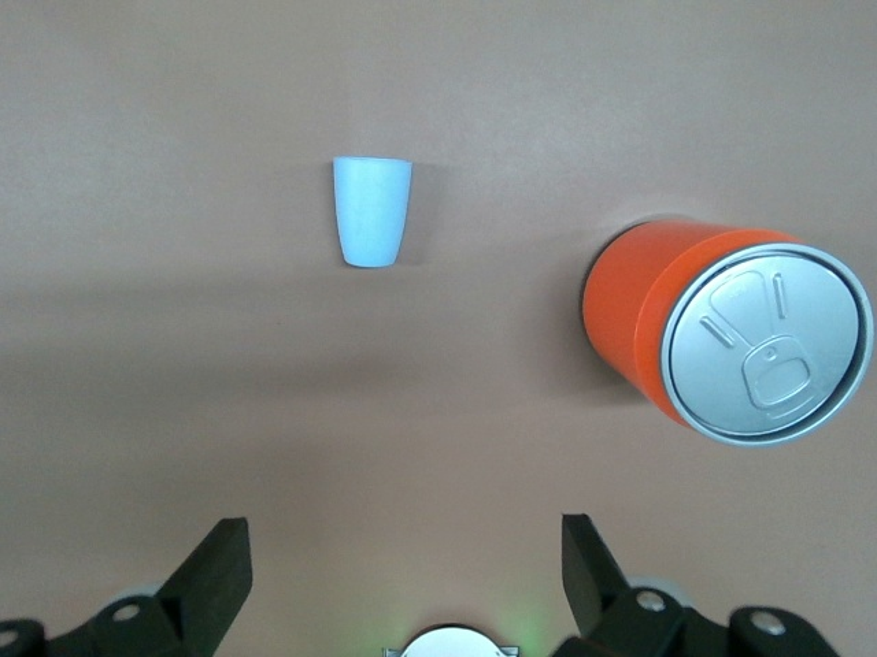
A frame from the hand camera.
Q: Scanning this photo from bottom to top, which of the orange can at pixel x=737, y=327 or the cup at pixel x=373, y=185 do you reach last?
A: the cup
Q: For someone standing in front of the camera and facing it, is the orange can at pixel x=737, y=327 to their right or left?
A: left
